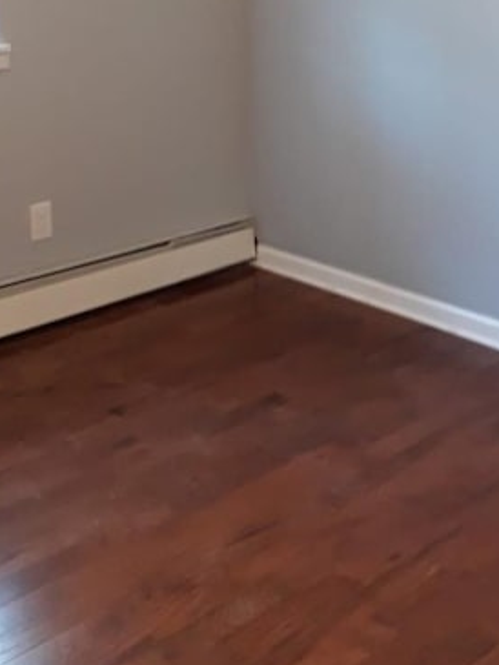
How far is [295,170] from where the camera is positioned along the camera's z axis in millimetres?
4066

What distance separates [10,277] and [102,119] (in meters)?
0.56

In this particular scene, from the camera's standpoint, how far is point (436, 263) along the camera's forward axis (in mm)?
3714

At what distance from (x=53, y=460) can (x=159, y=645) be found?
2.58 feet

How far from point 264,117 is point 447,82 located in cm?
82

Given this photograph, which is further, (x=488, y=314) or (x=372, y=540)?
(x=488, y=314)

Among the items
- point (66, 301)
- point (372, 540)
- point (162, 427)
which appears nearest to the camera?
point (372, 540)

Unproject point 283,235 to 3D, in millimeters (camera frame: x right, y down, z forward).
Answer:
(117, -334, 4190)

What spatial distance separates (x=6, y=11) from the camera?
136 inches

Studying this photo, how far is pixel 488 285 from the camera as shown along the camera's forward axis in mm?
3582

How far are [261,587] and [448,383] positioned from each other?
1.07 m

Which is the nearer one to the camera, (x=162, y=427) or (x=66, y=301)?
(x=162, y=427)

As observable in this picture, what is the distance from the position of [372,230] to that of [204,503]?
1.36 metres

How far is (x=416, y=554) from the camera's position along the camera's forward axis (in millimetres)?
2610

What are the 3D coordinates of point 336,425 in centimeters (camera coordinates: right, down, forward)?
(22, 24, 316)

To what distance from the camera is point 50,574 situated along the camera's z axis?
2589 mm

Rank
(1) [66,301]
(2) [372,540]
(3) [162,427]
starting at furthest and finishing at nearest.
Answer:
(1) [66,301] > (3) [162,427] > (2) [372,540]

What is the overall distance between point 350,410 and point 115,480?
0.67 m

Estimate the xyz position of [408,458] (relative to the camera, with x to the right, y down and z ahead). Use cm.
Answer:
(39, 31, 299)

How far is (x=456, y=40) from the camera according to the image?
135 inches

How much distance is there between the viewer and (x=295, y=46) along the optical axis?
12.8 ft

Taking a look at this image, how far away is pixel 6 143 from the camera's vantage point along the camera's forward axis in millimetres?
3575
